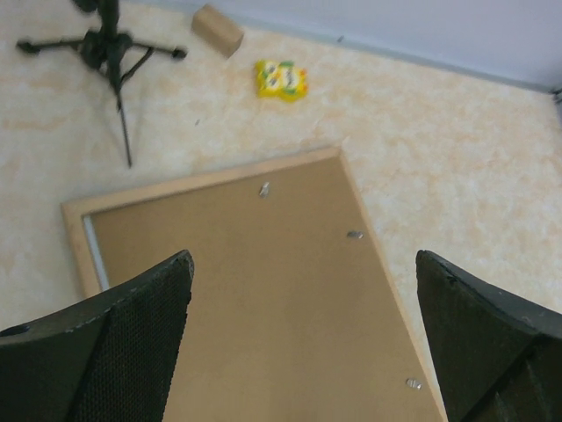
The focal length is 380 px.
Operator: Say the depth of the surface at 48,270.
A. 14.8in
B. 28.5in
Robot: A.
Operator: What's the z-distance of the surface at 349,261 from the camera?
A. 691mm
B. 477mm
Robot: B.
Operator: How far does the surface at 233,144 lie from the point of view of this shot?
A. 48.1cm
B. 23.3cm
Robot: A.
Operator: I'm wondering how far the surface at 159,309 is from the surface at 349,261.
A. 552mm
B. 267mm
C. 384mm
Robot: C.
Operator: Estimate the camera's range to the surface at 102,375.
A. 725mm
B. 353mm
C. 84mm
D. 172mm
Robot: C.
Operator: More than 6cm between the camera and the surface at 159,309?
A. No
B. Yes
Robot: B.
